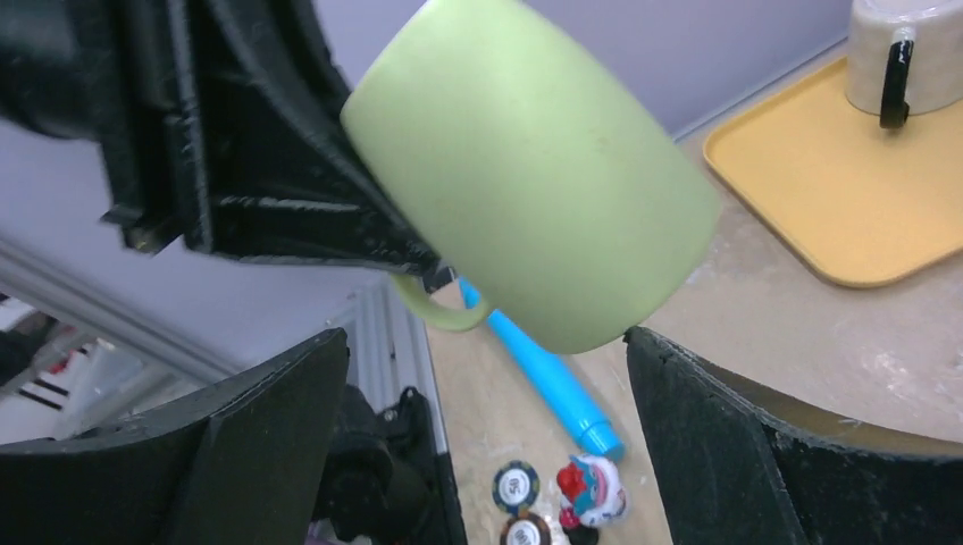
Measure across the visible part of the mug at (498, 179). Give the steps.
Actual span: about 10.0 cm
Edge pixels: (377, 58), (639, 321)
Span in the image = sqrt((639 - 377)^2 + (321 - 58)^2) = 371 px
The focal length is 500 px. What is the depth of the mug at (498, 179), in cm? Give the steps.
Depth = focal length * actual span / span in the image = 500 * 10.0 / 371 = 13.5 cm
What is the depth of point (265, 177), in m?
0.17
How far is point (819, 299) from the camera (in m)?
0.35
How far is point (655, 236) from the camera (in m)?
0.13
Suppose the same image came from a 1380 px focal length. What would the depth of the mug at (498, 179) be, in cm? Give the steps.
Depth = focal length * actual span / span in the image = 1380 * 10.0 / 371 = 37.2 cm
